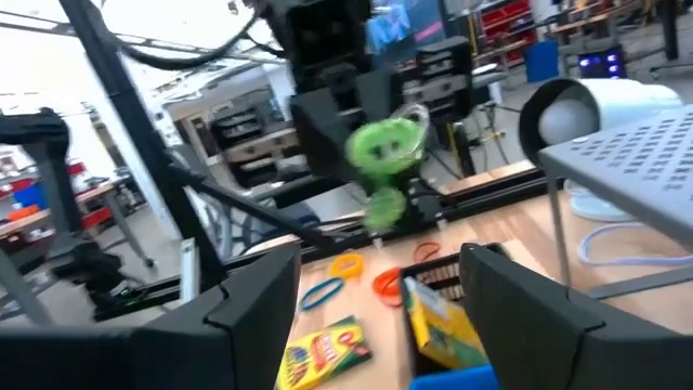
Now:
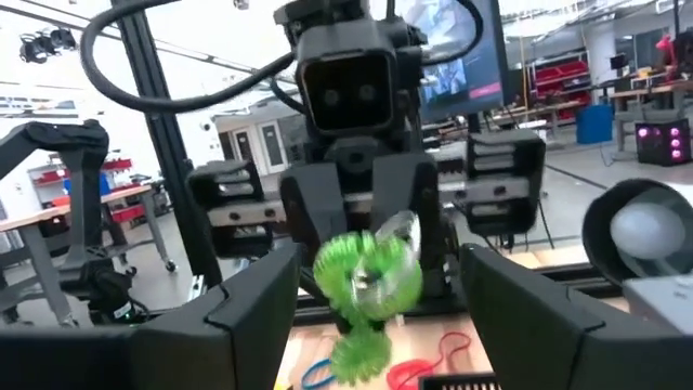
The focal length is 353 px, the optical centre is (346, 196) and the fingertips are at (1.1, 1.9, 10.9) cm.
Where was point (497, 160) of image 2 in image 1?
[440, 65]
